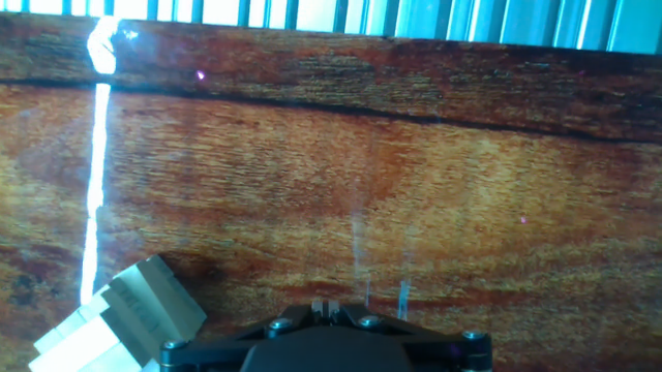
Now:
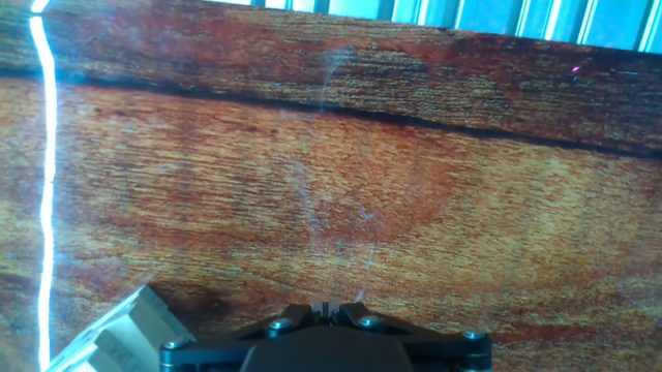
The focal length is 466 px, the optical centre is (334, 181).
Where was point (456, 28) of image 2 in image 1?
[395, 36]
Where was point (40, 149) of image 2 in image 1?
[80, 142]
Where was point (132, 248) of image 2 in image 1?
[147, 223]
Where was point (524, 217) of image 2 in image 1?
[464, 191]
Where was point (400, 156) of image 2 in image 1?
[357, 141]
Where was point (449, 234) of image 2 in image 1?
[402, 206]
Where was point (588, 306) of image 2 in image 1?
[531, 272]
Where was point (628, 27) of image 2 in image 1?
[538, 27]
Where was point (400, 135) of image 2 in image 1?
[356, 124]
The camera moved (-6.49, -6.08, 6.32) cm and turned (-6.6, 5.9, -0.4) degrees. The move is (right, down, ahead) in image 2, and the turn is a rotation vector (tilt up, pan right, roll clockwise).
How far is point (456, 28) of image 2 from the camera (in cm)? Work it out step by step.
Same point in image 1: (395, 36)
Lens distortion: small
Corrected for the turn = (395, 36) rotated by (6.6, -5.9, 0.4) degrees = (349, -24)
Disparity in x = 349 - 456 = -107 px
Pixels from centre = 349 - 334 = 15 px
Depth = (focal length * move right - pixels from centre * move ahead) / disparity = (466 * (-6.49) - 15 * 6.32) / (-107) = (-3024.34 - 94.8) / (-107) = -3119.14 / (-107) = 29.2 cm
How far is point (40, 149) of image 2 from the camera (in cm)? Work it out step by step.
Same point in image 1: (80, 142)
Lens distortion: small
Corrected for the turn = (80, 142) rotated by (6.6, -5.9, 0.4) degrees = (9, 81)
Disparity in y = 81 - 149 = -68 px
Pixels from centre = 81 - 181 = -100 px
Depth = (focal length * move down - pixels from centre * move ahead) / disparity = (466 * (-6.08) - (-100) * 6.32) / (-68) = (-2833.28 - (-632)) / (-68) = -2201.28 / (-68) = 32.4 cm
